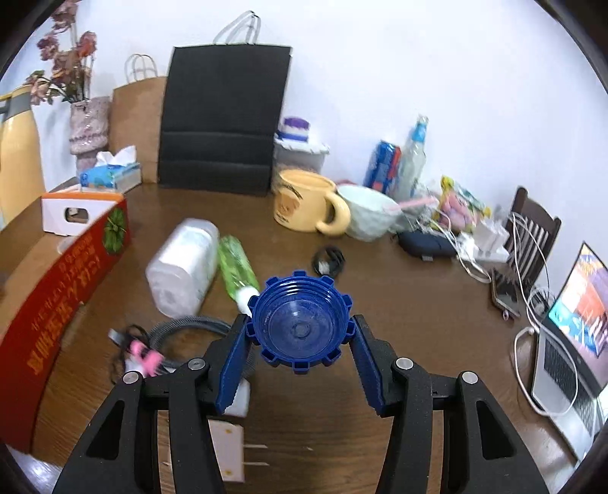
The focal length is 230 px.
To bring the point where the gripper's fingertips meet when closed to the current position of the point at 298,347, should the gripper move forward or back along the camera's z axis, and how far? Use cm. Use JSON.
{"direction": "back", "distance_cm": 3.1}

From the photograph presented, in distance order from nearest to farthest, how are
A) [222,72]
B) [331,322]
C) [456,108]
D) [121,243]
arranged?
[331,322] → [121,243] → [222,72] → [456,108]

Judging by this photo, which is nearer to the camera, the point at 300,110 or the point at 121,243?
the point at 121,243

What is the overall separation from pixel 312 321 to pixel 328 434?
106mm

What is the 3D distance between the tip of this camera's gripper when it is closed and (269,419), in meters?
0.09

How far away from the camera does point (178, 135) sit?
1.241ft

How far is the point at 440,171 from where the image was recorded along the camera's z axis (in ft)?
1.80

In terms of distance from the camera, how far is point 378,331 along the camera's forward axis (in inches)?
9.05

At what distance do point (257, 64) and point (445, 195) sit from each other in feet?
1.81

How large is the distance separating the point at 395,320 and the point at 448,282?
0.17 metres

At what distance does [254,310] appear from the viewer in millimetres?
103

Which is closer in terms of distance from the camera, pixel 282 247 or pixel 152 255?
pixel 152 255

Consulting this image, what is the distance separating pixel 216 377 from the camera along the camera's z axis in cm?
6.9

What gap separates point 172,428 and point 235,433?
82mm

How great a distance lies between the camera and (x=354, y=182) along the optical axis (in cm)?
57.7

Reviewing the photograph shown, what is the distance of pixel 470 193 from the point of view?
0.53 meters

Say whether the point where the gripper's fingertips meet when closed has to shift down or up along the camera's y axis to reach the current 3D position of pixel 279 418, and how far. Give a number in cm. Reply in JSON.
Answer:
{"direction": "down", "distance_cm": 8.1}

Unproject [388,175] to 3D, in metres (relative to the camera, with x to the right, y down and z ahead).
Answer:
(0.210, -0.197, 0.506)

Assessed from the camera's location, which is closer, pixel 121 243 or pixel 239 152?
pixel 121 243

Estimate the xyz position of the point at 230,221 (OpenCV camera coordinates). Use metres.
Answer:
(-0.112, -0.059, 0.359)

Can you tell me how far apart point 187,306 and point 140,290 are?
3.02 inches

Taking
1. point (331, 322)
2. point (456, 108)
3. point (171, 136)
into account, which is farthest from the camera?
point (456, 108)

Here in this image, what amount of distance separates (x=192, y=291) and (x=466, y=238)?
1.797ft

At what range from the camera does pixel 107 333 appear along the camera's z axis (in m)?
0.15

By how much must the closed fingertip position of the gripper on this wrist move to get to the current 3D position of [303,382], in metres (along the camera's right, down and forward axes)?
(0.002, 0.064, 0.042)

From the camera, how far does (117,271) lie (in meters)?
0.22

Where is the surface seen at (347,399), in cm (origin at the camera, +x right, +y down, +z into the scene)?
(3.8, 11.5, 16.3)
